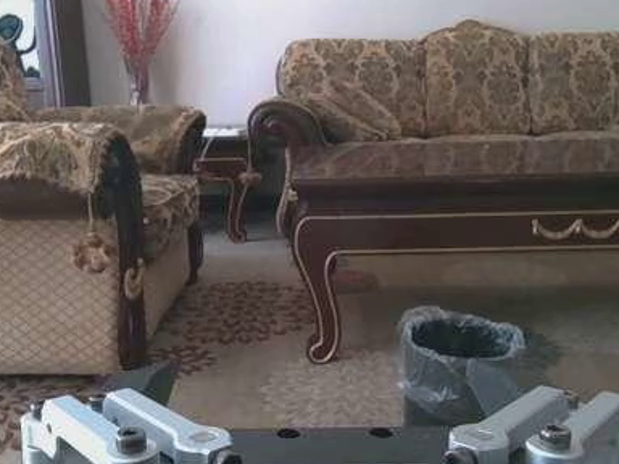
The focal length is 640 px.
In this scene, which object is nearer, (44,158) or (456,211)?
(44,158)

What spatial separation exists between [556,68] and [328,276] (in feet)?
7.324

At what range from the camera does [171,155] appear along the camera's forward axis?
85.06 inches

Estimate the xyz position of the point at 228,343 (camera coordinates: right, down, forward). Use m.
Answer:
(-0.240, 0.330, 1.867)

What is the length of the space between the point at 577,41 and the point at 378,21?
1.049 meters

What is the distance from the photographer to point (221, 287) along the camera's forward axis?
236.4 centimetres

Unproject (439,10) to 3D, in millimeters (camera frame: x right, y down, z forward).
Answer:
(719, -1231, 3533)

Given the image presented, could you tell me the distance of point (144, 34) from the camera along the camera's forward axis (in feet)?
11.362

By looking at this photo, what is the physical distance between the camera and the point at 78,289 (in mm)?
1503

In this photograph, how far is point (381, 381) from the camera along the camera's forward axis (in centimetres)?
162.4

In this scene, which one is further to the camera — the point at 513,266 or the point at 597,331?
the point at 513,266

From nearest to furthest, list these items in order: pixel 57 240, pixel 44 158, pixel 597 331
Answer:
pixel 44 158, pixel 57 240, pixel 597 331

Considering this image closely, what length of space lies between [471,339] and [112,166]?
2.864 ft

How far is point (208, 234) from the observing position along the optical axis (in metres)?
3.165

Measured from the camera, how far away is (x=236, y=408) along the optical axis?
1.497 metres

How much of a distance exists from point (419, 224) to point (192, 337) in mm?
779

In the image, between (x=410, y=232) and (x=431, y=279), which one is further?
(x=431, y=279)

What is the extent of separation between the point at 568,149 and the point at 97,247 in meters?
1.406

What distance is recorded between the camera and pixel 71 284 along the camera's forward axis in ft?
4.923

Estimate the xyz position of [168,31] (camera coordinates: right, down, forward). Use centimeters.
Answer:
(-80.3, -114.3, 357.7)

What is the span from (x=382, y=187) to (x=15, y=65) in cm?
146.9

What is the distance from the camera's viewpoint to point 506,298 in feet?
7.186

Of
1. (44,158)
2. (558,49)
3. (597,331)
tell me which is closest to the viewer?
(44,158)
